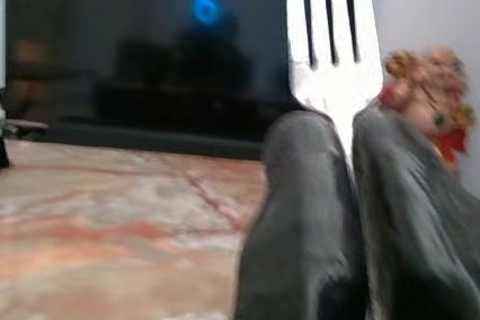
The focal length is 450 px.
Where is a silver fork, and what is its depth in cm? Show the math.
Pixel: (338, 89)
Edges: (290, 66), (378, 54)
Size in pixels = √((378 − 290)² + (66 − 54)²) = 89 px
True size ≈ 2.3 cm
Depth = focal length × true size / size in pixels = 450 × 2.3 / 89 = 11.6 cm
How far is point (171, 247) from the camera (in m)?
0.51
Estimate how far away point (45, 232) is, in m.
0.51
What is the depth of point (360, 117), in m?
0.09
